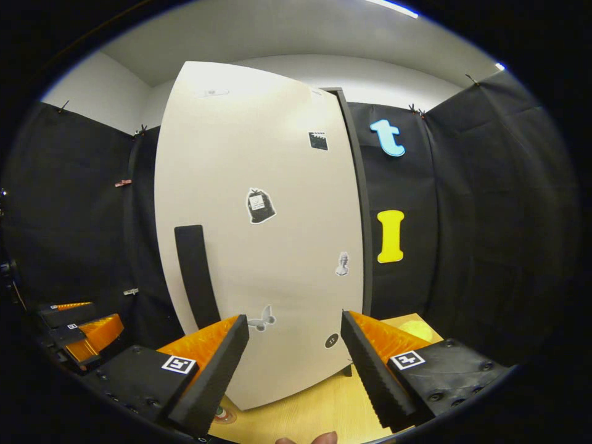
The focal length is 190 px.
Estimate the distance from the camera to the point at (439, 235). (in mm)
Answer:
684
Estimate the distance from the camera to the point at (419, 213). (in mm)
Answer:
728
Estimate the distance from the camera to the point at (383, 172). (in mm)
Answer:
744
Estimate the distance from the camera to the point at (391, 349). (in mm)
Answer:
67
